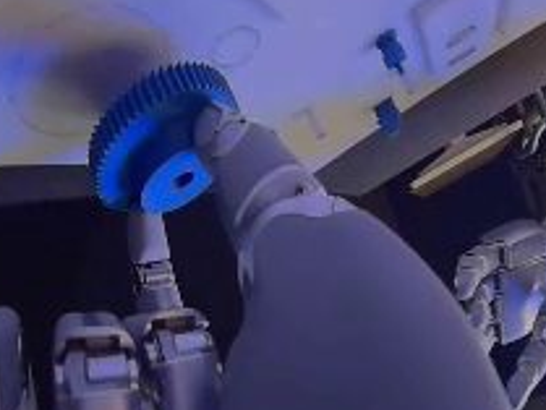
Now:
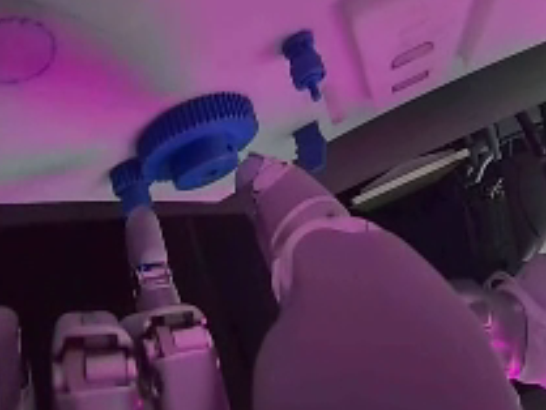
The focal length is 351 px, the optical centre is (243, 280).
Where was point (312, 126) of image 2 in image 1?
[388, 101]
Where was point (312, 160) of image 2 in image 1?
[389, 129]
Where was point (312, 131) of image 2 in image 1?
[389, 105]
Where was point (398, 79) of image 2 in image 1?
[452, 56]
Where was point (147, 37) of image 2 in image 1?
[304, 39]
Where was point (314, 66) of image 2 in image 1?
[399, 53]
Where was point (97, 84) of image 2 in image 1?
[267, 70]
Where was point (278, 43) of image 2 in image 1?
[373, 39]
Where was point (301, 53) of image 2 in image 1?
[389, 45]
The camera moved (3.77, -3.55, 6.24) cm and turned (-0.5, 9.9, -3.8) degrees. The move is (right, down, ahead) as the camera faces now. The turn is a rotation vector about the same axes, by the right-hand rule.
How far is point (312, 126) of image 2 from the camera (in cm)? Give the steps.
Same point in image 1: (388, 101)
Lens distortion: too large to triangulate
Estimated depth ≈ 22.5 cm
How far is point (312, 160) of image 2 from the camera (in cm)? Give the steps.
Same point in image 1: (389, 129)
Lens distortion: too large to triangulate
Estimated depth ≈ 22.9 cm
